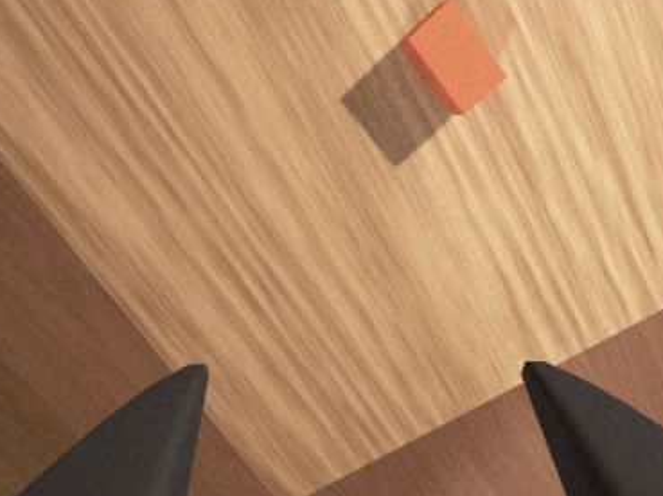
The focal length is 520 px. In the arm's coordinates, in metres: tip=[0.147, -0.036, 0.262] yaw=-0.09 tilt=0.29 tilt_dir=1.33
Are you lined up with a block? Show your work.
Block: at (451, 58)
Spot straight below the gripper: (316, 197)
Offset right in the image ≈ 0.066 m
Offset up in the image ≈ 0.071 m
Image right, in the arm's axes = (cos(yaw), sin(yaw)) = (cos(-0.09), sin(-0.09)) = (0.996, -0.090)
Image up, in the arm's axes = (-sin(yaw), cos(yaw)) = (0.090, 0.996)
Move = offset right · image right + offset up · image up = 0.066 · (0.996, -0.090) + 0.071 · (0.090, 0.996) = (0.072, 0.065) m
Target = tip + move = (0.147, -0.036) + (0.072, 0.065) = (0.219, 0.029) m
Length of the move = √(0.072² + 0.065²) = 0.097 m
Lined up (within 0.02 m)? 0.097 ≥ 0.02, so no
